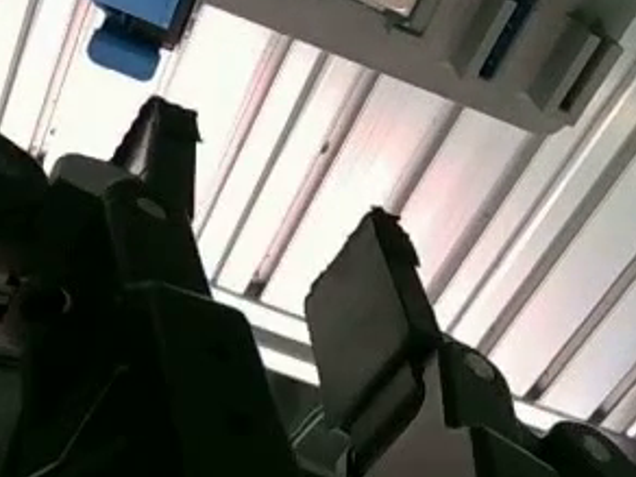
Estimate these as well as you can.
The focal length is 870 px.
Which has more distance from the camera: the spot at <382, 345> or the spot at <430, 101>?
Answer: the spot at <430, 101>
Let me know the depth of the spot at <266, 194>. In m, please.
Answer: 0.399 m
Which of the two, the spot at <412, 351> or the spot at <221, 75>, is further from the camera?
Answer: the spot at <221, 75>
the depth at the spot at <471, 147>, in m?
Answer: 0.393 m
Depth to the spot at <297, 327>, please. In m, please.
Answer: 0.437 m
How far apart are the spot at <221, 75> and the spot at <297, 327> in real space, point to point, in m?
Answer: 0.137 m
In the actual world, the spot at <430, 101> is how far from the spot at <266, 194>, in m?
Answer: 0.083 m
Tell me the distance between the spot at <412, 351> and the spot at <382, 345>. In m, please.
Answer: 0.006 m
